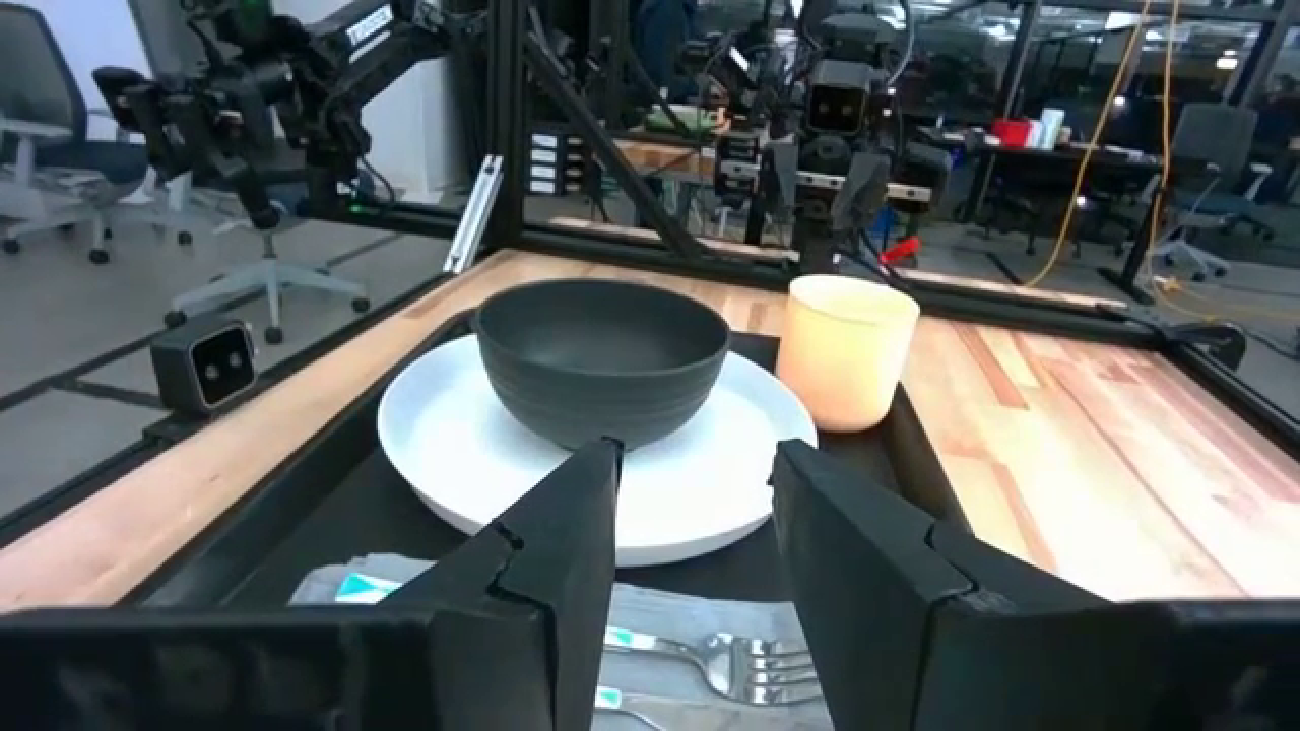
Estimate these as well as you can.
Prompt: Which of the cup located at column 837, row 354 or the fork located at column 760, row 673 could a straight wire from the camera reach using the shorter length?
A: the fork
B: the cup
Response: A: the fork

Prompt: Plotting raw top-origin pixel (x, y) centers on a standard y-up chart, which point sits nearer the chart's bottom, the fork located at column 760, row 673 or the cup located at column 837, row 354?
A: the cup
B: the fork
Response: A: the cup

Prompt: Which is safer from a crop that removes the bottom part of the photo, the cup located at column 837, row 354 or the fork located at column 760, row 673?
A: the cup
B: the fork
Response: A: the cup

